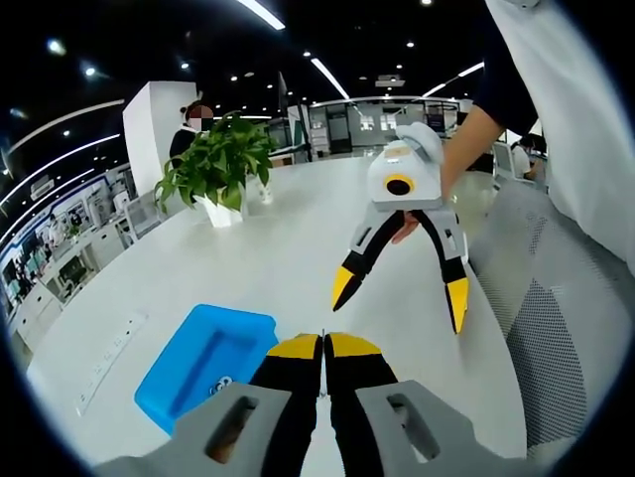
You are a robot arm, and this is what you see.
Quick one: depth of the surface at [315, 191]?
approximately 0.811 meters
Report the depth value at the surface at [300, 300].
approximately 0.299 meters
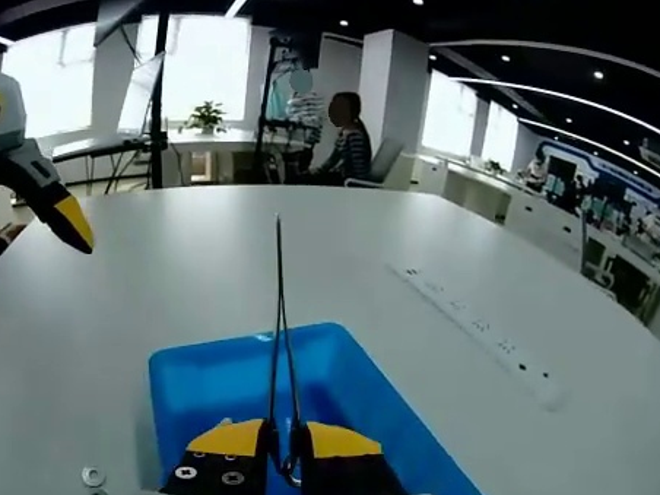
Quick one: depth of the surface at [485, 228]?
approximately 0.788 meters
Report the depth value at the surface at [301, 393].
approximately 0.194 meters
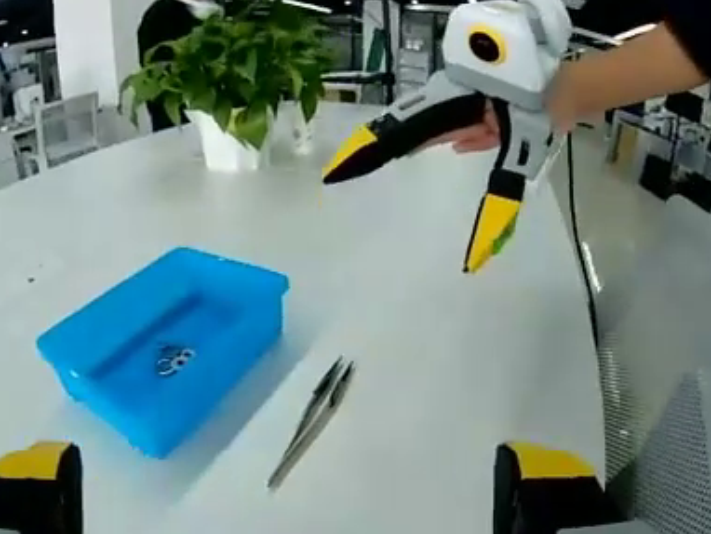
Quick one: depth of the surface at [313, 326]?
approximately 0.335 meters
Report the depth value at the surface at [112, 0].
approximately 2.130 meters
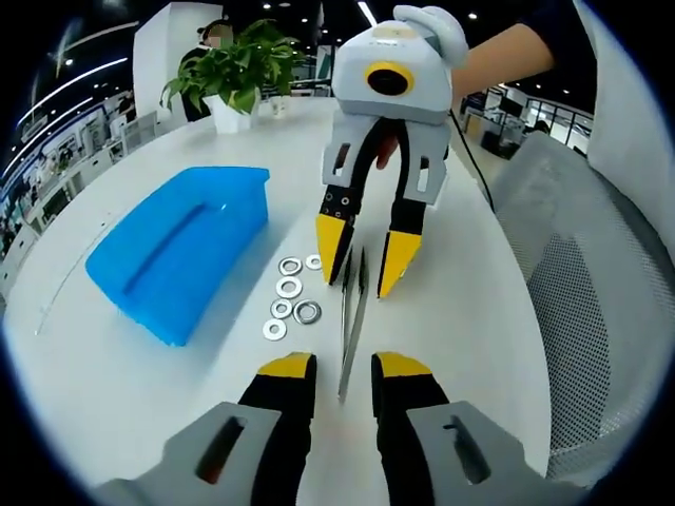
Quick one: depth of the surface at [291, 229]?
approximately 0.209 meters
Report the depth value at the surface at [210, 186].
approximately 0.210 meters
